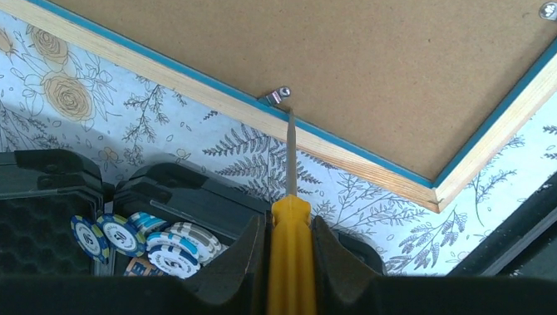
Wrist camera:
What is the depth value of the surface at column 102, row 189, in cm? 25.1 cm.
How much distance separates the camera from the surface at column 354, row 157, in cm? 23.0 cm.
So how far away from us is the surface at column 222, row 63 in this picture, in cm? 22.5 cm.
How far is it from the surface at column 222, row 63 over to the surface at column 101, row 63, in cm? 9.4 cm.
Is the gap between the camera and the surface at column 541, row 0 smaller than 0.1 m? No.
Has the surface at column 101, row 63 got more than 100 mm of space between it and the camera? Yes.
